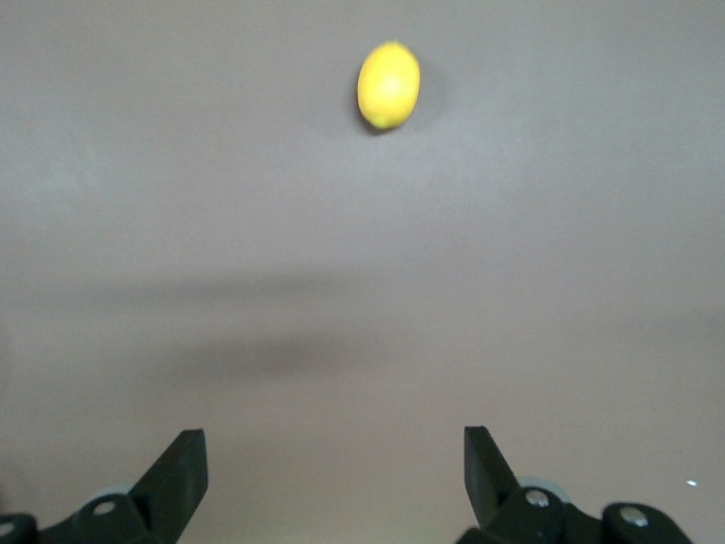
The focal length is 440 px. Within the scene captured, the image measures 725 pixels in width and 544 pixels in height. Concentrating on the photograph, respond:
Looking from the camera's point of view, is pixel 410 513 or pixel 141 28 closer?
pixel 141 28

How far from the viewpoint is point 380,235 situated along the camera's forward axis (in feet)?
1.602

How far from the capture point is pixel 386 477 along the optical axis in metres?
0.538

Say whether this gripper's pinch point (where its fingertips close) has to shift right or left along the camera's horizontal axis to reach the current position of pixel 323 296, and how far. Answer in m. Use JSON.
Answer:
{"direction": "left", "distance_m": 0.037}

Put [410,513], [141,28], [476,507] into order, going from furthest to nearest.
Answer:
[410,513] → [141,28] → [476,507]

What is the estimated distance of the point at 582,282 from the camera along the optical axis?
0.502 meters

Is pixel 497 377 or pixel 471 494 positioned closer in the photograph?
pixel 471 494

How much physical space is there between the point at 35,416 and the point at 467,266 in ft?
1.759

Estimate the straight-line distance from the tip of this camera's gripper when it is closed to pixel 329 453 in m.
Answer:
0.402

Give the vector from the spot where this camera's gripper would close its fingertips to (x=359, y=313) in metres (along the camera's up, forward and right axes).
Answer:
(0.014, 0.339, 0.004)

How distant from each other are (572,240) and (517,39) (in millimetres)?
225

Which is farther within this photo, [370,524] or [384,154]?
[370,524]

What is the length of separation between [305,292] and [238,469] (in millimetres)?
237

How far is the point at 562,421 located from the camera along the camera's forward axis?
53.0cm

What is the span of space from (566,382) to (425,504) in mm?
231

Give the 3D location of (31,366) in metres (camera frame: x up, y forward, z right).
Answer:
(-0.108, 0.504, -0.388)

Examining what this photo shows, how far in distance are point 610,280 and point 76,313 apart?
2.010 ft

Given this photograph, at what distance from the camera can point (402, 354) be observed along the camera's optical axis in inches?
20.16

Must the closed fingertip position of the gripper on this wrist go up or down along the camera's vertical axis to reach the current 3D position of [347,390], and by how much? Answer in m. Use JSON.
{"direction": "down", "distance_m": 0.078}

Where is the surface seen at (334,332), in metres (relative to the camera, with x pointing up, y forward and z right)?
(-0.068, 0.506, -0.035)

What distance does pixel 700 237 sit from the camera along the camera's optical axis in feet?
1.627

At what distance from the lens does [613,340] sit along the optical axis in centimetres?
51.5

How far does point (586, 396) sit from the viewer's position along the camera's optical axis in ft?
1.724

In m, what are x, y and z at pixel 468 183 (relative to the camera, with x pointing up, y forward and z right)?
(0.099, 0.481, 0.113)

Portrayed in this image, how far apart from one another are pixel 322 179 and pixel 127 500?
0.403 m

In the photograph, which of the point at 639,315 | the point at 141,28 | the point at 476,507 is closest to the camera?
the point at 476,507

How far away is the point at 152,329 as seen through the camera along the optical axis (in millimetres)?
501
